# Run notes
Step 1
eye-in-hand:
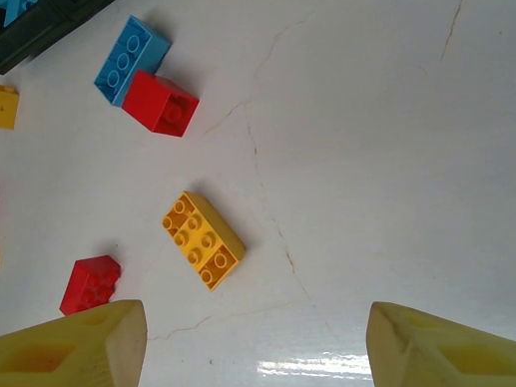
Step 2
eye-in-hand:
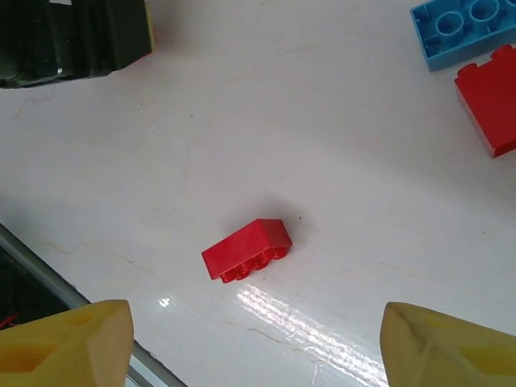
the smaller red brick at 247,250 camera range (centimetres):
24
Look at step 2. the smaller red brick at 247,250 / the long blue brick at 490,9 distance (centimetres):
18
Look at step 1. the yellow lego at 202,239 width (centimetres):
4
